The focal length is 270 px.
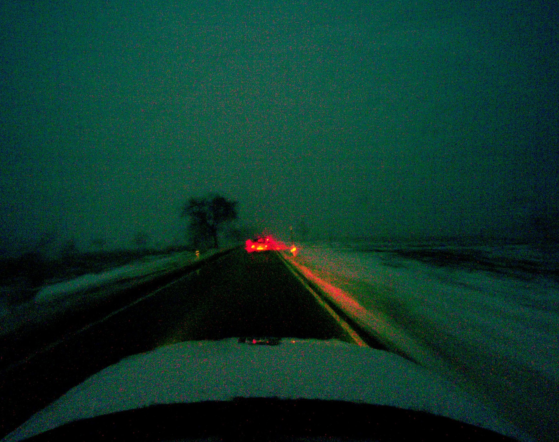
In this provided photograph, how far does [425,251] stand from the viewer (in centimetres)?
2198

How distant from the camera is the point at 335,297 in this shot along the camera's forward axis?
7.13 m

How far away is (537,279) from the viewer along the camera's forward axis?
30.3ft

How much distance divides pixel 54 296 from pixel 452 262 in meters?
17.0

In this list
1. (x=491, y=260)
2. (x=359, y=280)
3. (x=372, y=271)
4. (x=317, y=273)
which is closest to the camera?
(x=359, y=280)

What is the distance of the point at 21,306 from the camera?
18.7ft

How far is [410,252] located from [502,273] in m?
9.78

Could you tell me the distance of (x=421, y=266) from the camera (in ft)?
43.9

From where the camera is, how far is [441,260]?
610 inches

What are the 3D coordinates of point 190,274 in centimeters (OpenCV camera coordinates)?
(-387, 229, 1119)

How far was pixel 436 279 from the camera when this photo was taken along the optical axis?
9.76 metres

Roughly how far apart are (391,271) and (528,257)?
11180 mm

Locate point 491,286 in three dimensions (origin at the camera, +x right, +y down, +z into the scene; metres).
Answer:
(6.28, 1.96, 8.50)

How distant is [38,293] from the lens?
841 centimetres

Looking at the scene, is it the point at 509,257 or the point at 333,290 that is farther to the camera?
the point at 509,257

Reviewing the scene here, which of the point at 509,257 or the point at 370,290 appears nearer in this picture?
the point at 370,290

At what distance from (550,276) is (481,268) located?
2148 mm

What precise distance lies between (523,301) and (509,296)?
52 centimetres

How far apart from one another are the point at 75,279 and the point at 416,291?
1466 cm

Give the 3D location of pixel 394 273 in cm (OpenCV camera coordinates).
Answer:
(462, 215, 1129)

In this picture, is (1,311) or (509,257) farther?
(509,257)

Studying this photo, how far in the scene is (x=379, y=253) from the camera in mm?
20556

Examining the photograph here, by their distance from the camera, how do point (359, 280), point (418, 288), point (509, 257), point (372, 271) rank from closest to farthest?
point (418, 288)
point (359, 280)
point (372, 271)
point (509, 257)
